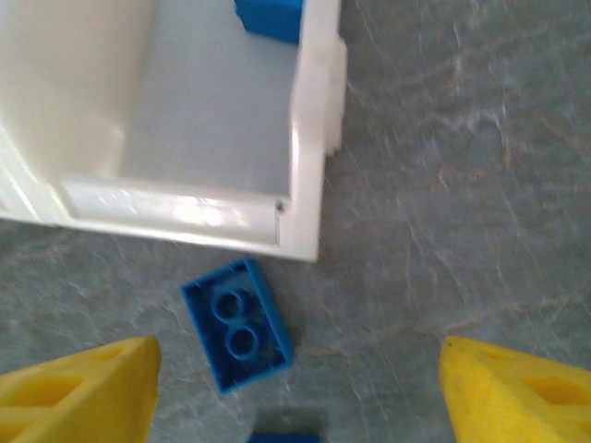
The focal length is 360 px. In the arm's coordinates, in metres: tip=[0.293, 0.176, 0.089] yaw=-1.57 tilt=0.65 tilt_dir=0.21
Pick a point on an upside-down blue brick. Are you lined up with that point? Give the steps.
Upside-down blue brick: pixel (237, 324)
Going straight down, the gripper lands at: (325, 323)
Gap right in the image ≈ -0.035 m
Gap up in the image ≈ 0.001 m
Image right, in the arm's axes = (cos(yaw), sin(yaw)) = (cos(-1.57), sin(-1.57)) = (0.001, -1.000)
Image up, in the arm's axes = (-sin(yaw), cos(yaw)) = (1.000, 0.001)
Move = gap right × image right + gap up × image up = -0.035 × (0.001, -1.000) + 0.001 × (1.000, 0.001) = (0.001, 0.035) m
Target = tip + move = (0.293, 0.176) + (0.001, 0.035) = (0.294, 0.211) m
Distance to move = √(0.001² + 0.035²) = 0.035 m
Lined up (within 0.02 m)? 0.035 ≥ 0.02, so no
